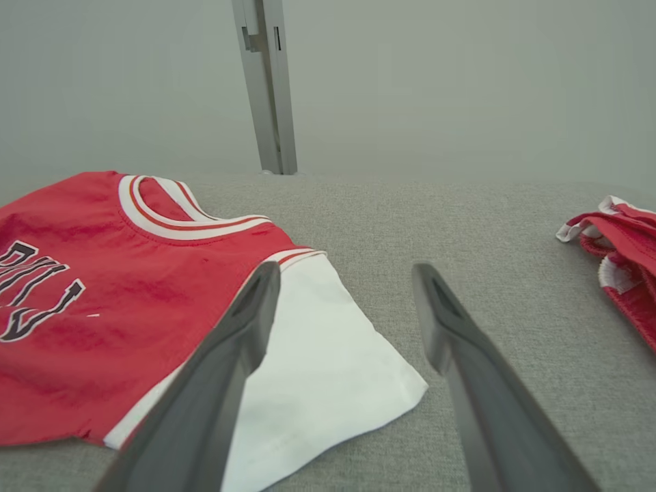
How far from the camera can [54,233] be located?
0.892 feet

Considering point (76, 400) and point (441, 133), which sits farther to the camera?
point (441, 133)

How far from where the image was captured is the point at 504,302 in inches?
8.68

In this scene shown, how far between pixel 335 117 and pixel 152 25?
351 millimetres

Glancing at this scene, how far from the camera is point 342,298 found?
0.218m

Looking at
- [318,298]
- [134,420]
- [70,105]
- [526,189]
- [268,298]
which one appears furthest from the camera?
[70,105]

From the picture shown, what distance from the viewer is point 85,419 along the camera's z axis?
164 mm

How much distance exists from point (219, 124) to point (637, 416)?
702 mm

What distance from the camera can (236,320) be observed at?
0.084 metres

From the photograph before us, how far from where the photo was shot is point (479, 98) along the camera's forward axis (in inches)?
23.45

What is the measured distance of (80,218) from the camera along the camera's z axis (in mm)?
278

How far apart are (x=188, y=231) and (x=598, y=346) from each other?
0.293 meters

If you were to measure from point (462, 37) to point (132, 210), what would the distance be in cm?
56.5

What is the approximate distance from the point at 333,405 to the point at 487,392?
0.380 ft

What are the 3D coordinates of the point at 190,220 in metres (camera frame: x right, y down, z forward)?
(-0.118, -0.022, 0.289)

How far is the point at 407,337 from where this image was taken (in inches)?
7.86

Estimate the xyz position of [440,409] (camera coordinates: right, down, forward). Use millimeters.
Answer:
(56, 82, 167)

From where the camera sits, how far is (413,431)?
15.9 centimetres

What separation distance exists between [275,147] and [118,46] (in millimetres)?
323

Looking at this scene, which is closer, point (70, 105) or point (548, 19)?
point (548, 19)

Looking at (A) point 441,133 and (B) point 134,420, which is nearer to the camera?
(B) point 134,420

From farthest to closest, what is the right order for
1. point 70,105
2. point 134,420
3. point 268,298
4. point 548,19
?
point 70,105 → point 548,19 → point 134,420 → point 268,298

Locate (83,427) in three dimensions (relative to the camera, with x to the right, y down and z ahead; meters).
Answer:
(-0.120, 0.089, 0.161)
